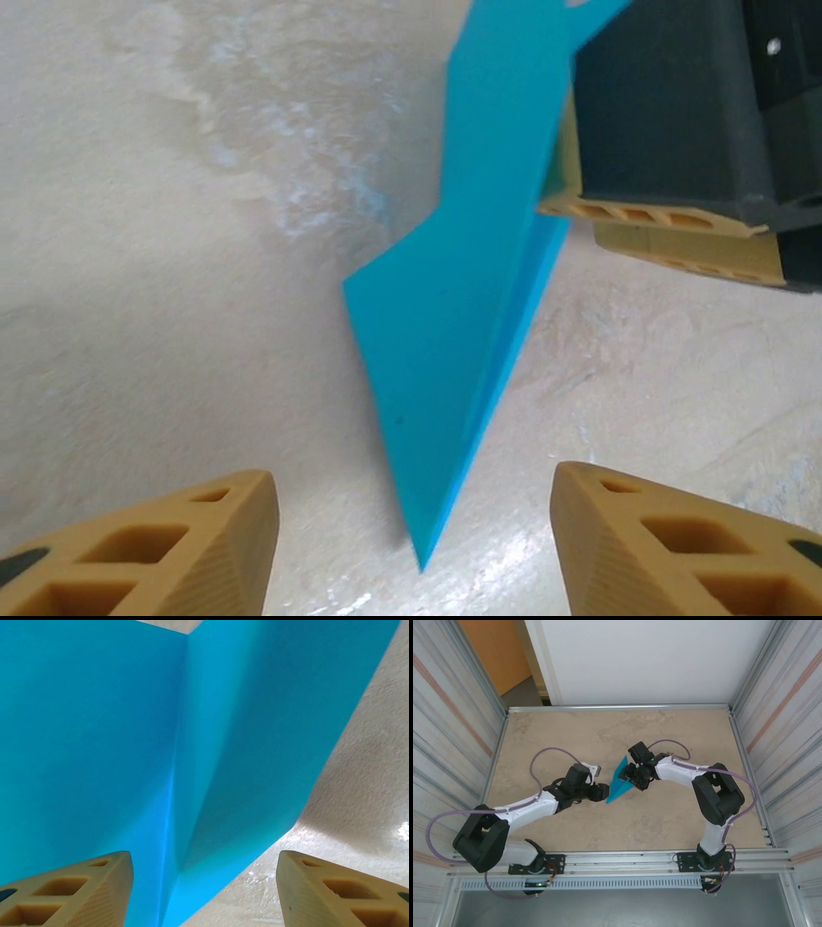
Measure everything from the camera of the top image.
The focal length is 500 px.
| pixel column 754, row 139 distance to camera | 94mm. |
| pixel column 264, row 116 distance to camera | 176mm. |
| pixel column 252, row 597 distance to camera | 81mm. |
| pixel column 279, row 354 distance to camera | 160mm. |
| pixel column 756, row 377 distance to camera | 238mm. |
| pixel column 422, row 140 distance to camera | 198mm. |
